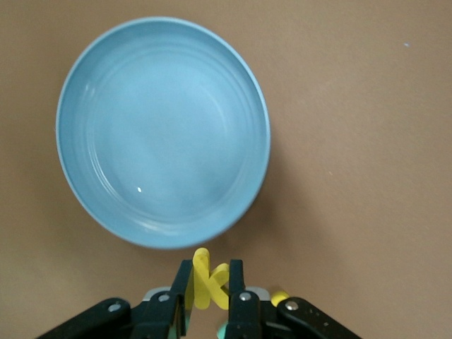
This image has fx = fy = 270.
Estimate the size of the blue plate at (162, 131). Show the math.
Physical span ≈ 19.6 cm
Edges: (163, 18), (163, 248)
Span in the image = 248 - 18 = 230 px
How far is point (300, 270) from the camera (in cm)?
25.7
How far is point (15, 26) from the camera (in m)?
0.273
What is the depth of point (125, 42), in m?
0.239
